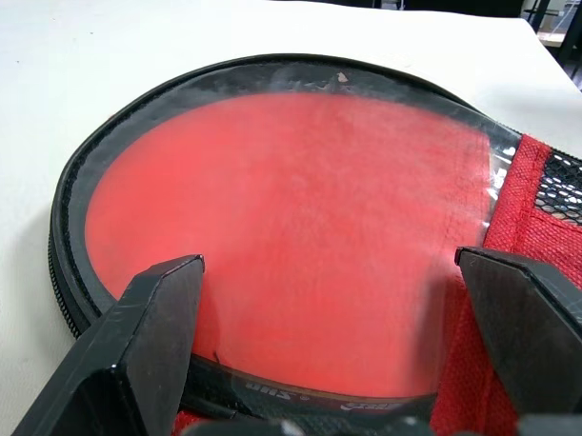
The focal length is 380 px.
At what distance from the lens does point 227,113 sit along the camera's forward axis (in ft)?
0.551

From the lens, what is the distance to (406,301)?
104 millimetres

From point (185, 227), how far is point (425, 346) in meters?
0.078

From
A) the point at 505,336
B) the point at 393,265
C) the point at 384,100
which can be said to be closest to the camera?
the point at 505,336

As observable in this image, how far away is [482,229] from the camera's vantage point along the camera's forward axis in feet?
0.403

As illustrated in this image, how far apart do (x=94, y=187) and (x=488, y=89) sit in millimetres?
264

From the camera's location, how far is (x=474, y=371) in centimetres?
8.8

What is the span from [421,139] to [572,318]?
4.25 inches

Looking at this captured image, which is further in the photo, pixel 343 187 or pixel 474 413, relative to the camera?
pixel 343 187

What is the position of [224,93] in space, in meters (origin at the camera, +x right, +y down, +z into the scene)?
(-0.032, -0.059, 0.179)

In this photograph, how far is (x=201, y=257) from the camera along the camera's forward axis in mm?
103

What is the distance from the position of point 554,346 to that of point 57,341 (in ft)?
0.389

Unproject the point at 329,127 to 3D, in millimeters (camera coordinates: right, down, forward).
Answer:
(17, -40, 164)

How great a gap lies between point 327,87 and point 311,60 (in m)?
0.021

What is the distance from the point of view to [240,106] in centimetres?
17.3

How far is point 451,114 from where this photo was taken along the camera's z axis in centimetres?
16.7

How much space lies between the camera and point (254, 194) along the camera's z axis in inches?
5.23

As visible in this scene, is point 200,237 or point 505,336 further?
point 200,237

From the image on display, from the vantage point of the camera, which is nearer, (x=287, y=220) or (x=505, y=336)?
(x=505, y=336)

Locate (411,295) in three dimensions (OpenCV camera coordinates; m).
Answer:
(0.034, 0.022, 0.105)

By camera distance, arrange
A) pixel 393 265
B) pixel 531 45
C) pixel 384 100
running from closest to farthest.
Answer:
pixel 393 265
pixel 384 100
pixel 531 45

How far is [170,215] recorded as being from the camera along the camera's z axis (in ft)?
0.404

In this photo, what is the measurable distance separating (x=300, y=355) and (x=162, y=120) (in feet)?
0.385
